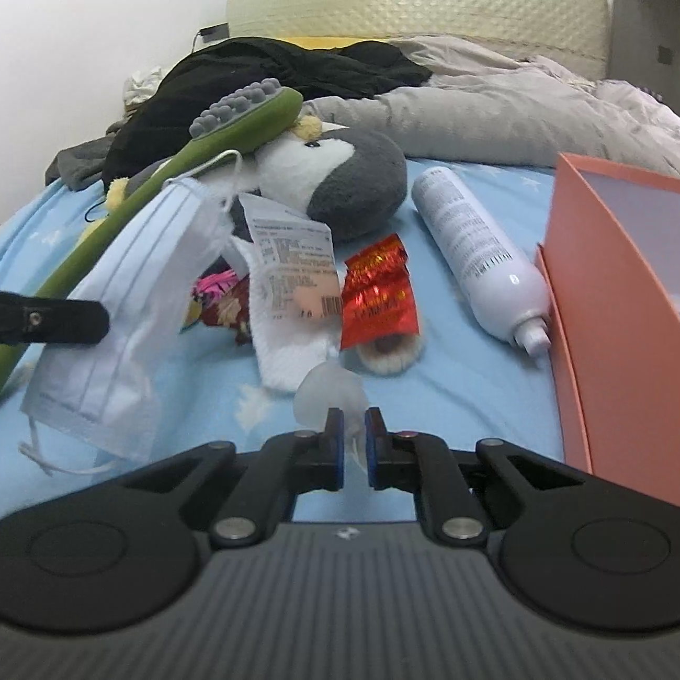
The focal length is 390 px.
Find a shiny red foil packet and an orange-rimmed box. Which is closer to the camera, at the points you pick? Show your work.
Shiny red foil packet: at (376, 296), depth ≈ 27.8 cm
Orange-rimmed box: at (621, 256), depth ≈ 15.0 cm
Depths: 15.0 < 27.8
Closer to the camera: orange-rimmed box
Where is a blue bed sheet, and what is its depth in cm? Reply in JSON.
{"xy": [469, 388], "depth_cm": 23.5}
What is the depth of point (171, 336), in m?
0.192
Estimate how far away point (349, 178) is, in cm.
31.0
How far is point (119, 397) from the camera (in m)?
0.152
